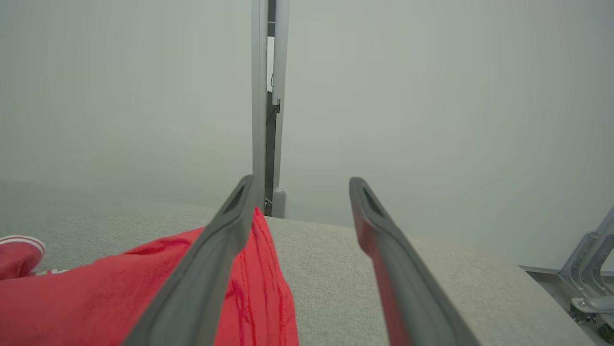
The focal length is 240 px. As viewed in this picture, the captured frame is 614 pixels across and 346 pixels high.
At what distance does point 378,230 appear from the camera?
7.8cm

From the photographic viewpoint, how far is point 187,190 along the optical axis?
71.2 cm

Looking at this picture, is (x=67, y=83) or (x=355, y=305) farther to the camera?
(x=67, y=83)

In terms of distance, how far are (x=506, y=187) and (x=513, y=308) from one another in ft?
1.66

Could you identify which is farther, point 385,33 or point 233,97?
point 233,97

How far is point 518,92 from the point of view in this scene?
538mm

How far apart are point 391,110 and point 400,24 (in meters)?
0.19

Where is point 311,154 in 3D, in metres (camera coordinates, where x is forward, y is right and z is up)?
(0.651, 0.014, 0.045)

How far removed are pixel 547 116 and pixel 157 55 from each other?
0.97m

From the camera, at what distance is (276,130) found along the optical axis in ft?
2.09

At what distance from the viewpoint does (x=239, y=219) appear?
3.23 inches

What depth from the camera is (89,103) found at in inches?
24.56

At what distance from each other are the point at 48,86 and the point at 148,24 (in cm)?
36.7

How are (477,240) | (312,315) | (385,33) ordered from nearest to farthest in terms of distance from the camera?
(312,315) < (385,33) < (477,240)

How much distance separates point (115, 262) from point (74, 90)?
2.261 feet

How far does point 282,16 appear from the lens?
0.53 meters

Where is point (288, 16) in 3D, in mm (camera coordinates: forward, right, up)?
(525, -40, 347)

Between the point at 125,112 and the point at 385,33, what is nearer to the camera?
the point at 385,33

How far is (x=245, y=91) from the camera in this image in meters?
0.59

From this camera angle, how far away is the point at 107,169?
703 mm

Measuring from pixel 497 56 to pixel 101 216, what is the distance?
82.5 centimetres

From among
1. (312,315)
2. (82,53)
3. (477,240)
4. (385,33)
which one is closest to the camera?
(312,315)

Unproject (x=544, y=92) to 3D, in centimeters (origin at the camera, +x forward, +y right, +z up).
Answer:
(53.1, 56.5, 18.4)
